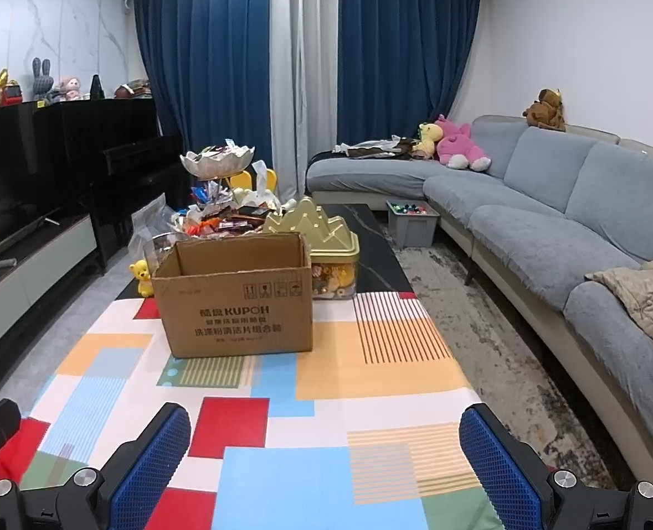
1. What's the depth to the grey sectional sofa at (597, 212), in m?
1.197 meters
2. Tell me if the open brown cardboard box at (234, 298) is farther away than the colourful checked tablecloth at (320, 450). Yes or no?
yes
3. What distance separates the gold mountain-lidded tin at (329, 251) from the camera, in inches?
25.2 inches
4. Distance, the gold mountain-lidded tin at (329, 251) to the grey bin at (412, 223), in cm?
138.4 centimeters
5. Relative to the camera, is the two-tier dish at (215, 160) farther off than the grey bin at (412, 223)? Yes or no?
no
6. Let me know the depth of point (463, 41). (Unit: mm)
2404 millimeters
